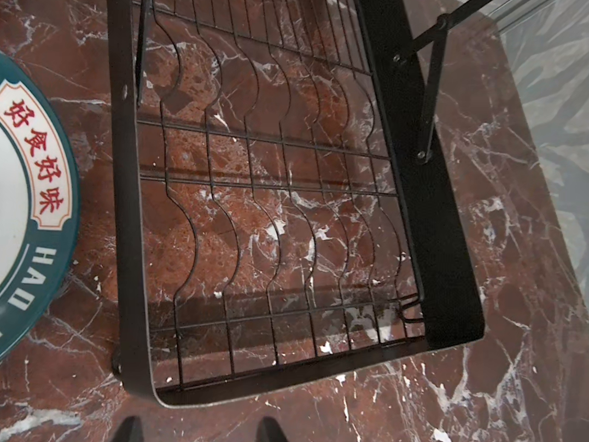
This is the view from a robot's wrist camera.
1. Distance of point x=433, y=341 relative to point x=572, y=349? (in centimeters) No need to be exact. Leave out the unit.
37
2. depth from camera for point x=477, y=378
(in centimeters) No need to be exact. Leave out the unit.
44
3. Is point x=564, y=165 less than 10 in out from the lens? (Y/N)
N.
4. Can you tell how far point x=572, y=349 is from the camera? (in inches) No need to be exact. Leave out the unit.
24
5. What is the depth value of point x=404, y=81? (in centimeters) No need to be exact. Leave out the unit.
39
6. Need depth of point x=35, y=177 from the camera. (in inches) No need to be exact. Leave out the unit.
7
